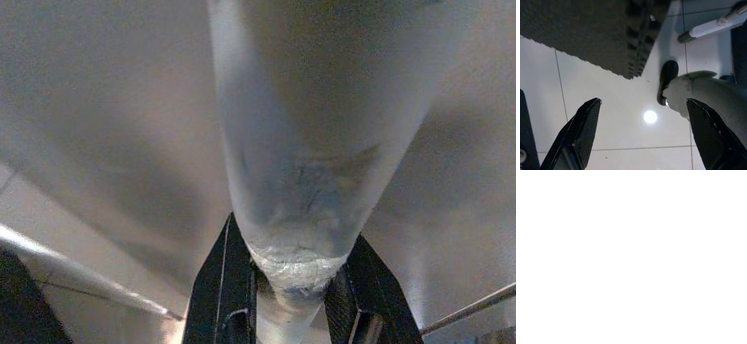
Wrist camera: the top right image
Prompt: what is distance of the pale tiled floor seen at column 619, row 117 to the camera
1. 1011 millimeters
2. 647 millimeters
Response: 2

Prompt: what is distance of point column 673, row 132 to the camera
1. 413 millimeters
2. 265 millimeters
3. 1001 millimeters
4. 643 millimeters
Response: 4

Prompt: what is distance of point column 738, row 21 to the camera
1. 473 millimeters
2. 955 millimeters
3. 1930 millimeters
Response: 1

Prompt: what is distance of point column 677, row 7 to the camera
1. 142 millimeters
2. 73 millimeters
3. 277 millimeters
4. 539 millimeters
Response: 4

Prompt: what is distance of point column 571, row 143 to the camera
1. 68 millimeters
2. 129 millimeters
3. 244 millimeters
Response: 1

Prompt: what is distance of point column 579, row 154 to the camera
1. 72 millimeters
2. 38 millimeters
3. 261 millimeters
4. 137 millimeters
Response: 1

